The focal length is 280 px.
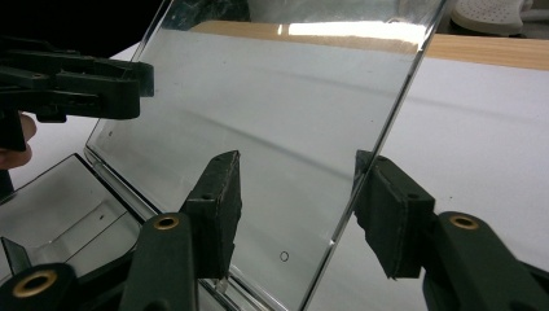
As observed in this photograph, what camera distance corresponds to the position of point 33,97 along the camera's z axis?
0.147m

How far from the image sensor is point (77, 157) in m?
0.181

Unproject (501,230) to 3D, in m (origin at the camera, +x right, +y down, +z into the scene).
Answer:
(0.108, 0.036, 0.133)

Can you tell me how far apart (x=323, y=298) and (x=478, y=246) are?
0.088 meters

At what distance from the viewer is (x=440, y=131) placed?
18.7cm

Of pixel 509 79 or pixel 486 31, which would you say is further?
pixel 486 31

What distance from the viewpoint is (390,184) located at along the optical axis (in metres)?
0.077

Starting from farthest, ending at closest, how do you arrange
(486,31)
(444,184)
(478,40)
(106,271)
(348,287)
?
(486,31) → (478,40) → (444,184) → (348,287) → (106,271)

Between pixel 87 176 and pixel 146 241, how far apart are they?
168 mm

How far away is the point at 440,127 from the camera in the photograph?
0.622 feet

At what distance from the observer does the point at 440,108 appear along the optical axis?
203mm

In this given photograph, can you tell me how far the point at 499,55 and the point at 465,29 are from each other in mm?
1477

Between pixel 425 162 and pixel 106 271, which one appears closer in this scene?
pixel 106 271

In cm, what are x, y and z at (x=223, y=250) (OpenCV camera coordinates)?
(-1.3, 2.5, 7.4)

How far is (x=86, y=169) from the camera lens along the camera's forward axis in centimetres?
19.1

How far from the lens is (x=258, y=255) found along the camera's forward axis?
15.2 centimetres

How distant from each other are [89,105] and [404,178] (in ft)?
0.543

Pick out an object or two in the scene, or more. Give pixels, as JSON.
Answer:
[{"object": "lid", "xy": [279, 97]}]
